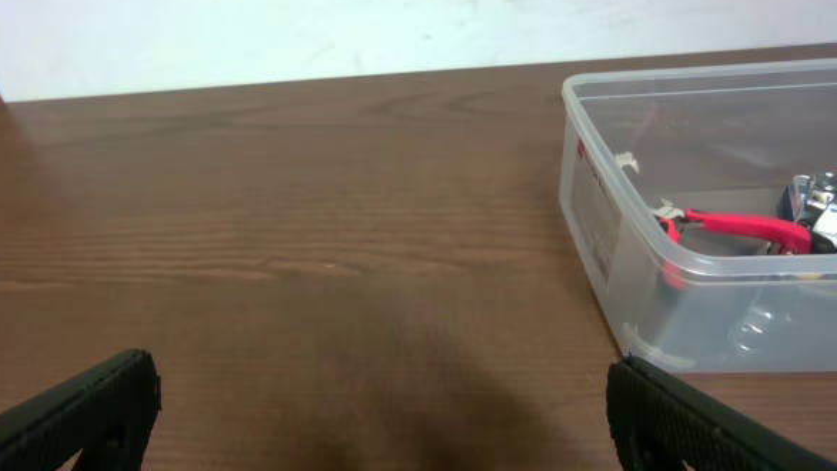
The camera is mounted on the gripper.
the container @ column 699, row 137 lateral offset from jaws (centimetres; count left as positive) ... -23
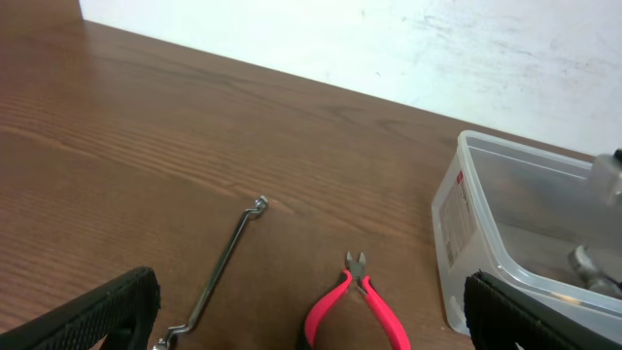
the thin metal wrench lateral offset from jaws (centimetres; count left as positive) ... 6
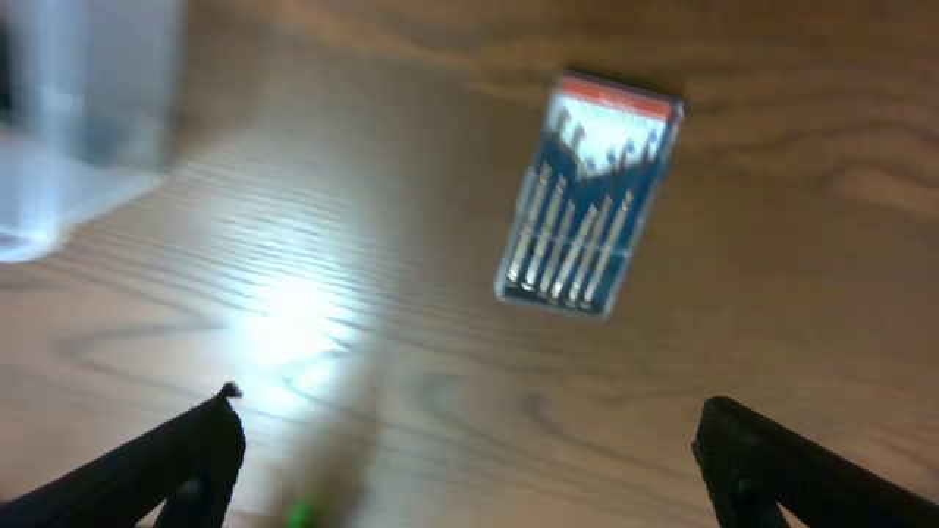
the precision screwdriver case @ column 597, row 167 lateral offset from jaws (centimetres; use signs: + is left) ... -7
